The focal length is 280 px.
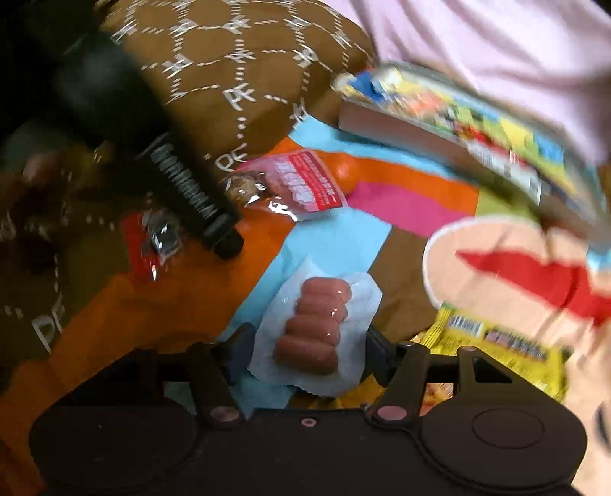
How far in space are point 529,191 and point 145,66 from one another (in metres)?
0.396

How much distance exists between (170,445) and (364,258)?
0.175m

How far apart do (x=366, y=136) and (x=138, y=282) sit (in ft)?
0.775

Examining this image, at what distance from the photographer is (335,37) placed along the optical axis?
0.291 meters

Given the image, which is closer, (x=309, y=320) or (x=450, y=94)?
(x=309, y=320)

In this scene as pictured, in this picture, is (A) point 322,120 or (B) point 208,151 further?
(A) point 322,120

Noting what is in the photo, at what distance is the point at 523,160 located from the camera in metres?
0.202

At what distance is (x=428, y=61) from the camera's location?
13.57 inches

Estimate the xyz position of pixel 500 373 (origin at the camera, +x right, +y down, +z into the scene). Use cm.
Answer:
(5.8, 3.4, 6.8)

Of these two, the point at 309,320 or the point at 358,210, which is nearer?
the point at 309,320

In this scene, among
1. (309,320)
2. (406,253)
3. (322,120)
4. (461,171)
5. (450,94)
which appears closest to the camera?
(309,320)

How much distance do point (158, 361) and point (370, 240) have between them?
16.3 cm

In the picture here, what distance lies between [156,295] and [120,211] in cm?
7.3

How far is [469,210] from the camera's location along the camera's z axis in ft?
0.704

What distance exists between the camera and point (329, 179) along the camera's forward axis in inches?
7.40

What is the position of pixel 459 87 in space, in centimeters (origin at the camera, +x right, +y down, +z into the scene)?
(24.2, -28.4, 35.0)

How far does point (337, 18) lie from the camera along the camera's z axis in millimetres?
299

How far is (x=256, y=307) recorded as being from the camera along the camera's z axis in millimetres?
170

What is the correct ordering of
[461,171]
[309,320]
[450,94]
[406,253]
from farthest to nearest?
1. [450,94]
2. [461,171]
3. [406,253]
4. [309,320]

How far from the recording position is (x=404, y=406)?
0.193ft

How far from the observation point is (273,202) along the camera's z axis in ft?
0.589

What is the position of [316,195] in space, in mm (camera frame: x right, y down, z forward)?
(5, -44, 181)

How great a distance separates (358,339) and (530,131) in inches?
18.55
